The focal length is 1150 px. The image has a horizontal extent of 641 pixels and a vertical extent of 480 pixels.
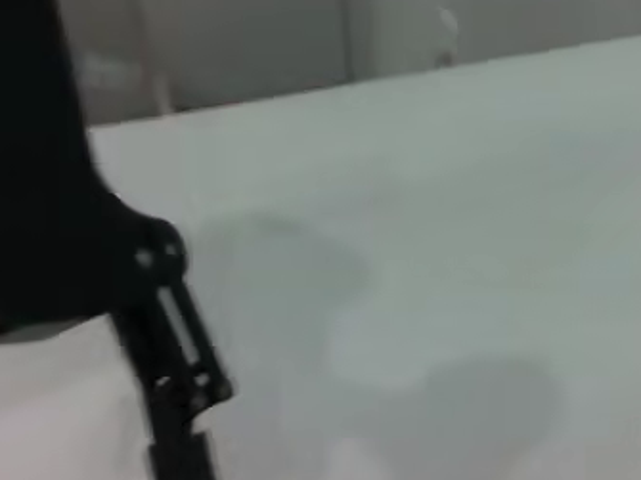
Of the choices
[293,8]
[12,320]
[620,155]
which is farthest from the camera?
[293,8]

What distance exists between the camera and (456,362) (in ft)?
1.67

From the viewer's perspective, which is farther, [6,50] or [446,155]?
[446,155]

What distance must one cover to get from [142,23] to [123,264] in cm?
170.1

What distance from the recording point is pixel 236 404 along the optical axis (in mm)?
495

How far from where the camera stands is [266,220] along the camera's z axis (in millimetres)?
617

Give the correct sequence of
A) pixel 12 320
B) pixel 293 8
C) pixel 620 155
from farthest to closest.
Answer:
1. pixel 293 8
2. pixel 620 155
3. pixel 12 320

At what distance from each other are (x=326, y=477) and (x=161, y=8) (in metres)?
1.60

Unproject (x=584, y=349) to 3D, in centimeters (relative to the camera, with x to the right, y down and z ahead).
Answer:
(11.8, 4.9, 51.1)

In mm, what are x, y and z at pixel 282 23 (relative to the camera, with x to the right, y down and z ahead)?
(-66, -377, 2033)

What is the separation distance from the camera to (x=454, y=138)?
2.251ft

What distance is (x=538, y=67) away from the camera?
765mm

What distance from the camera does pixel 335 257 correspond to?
1.919ft

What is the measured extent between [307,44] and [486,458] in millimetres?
1673

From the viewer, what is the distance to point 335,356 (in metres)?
0.52

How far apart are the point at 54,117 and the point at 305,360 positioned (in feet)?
0.79

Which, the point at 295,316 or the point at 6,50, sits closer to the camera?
the point at 6,50

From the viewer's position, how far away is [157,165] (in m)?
0.67

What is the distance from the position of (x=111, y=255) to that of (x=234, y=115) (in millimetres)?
431

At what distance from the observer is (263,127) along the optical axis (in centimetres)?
70.9

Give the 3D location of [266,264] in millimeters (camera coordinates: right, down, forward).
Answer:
(-26, 12, 582)

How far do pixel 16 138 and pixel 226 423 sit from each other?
8.64 inches

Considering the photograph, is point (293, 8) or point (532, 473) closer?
point (532, 473)
